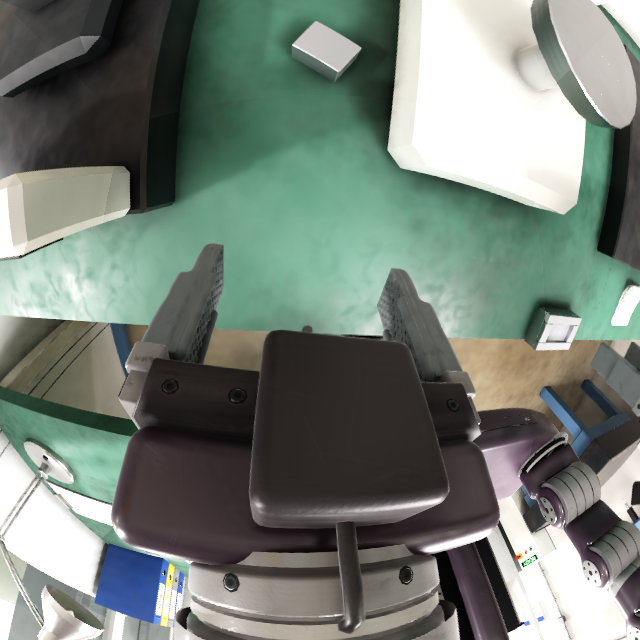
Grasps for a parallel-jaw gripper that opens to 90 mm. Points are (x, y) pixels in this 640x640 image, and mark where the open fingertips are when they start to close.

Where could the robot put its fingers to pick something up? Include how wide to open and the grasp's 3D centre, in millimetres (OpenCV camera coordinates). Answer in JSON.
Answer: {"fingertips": [[302, 82], [344, 29]], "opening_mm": 76, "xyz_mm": [3, -246, 184]}

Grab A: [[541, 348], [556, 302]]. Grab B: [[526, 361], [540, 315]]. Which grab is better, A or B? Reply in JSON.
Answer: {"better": "A", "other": "finger_hits_object"}

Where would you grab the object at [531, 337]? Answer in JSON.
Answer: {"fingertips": [[532, 350], [552, 299]]}

